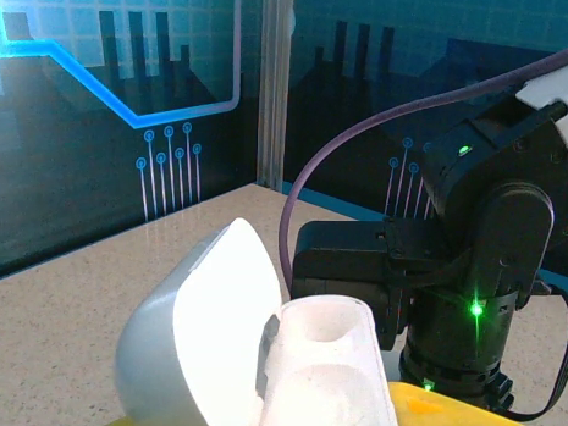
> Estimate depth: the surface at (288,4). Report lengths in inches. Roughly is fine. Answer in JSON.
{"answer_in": 32}
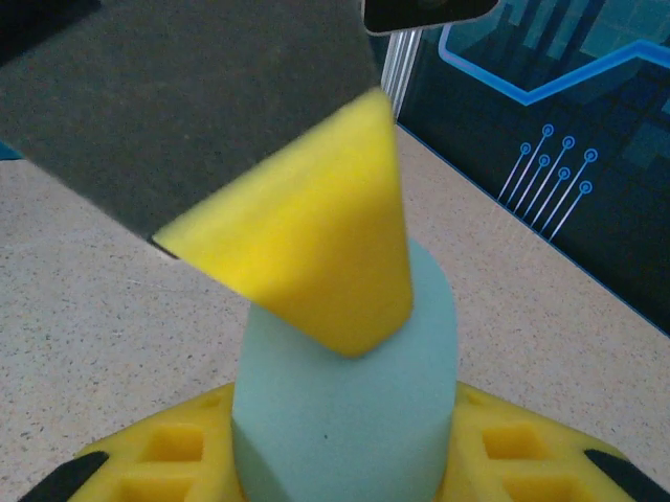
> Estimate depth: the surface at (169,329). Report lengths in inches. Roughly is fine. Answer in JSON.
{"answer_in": 15}
